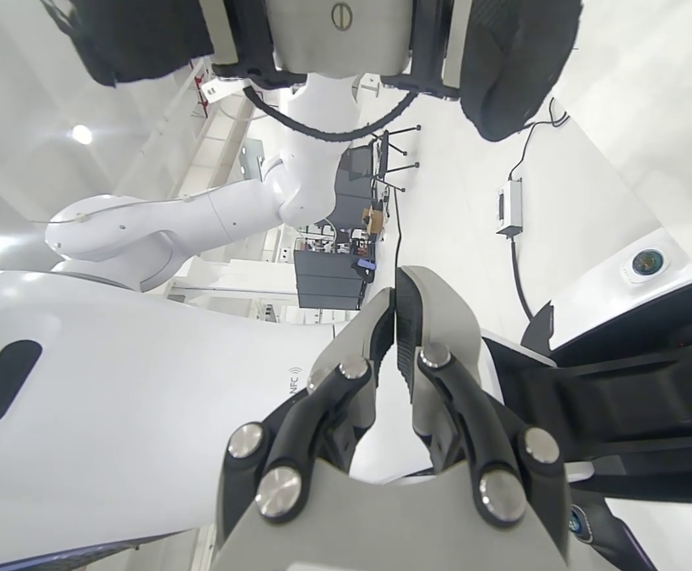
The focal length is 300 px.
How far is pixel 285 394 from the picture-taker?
31.3cm

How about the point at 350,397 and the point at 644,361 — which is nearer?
the point at 350,397

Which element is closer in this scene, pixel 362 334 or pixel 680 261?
pixel 362 334

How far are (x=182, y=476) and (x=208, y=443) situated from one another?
3.3cm

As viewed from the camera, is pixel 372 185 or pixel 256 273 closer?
pixel 372 185

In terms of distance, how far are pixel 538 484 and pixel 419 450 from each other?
0.275m

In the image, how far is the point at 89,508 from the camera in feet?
0.922

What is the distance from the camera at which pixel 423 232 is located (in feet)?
9.024

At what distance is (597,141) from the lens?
26.7 centimetres

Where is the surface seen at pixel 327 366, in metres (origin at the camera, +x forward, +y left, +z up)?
(0.093, 0.005, -0.025)

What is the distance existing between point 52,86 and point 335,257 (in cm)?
406.3

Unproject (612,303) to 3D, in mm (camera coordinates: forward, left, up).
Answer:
(518, -549, -38)

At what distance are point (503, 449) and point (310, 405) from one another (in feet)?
0.155

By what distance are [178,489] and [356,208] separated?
432.1 centimetres

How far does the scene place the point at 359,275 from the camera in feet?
15.880

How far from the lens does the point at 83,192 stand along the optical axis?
4.924 metres

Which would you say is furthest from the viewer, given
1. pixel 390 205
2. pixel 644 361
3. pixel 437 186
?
pixel 390 205

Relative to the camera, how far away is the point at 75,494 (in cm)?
27.6

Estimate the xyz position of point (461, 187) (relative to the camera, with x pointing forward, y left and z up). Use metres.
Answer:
(1.996, -0.848, 0.709)

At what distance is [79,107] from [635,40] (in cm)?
623.1

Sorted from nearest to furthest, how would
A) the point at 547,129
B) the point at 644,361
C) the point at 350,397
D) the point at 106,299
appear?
the point at 350,397 → the point at 106,299 → the point at 644,361 → the point at 547,129

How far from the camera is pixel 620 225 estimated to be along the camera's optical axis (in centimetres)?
82.1

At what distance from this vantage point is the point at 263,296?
5.840 meters
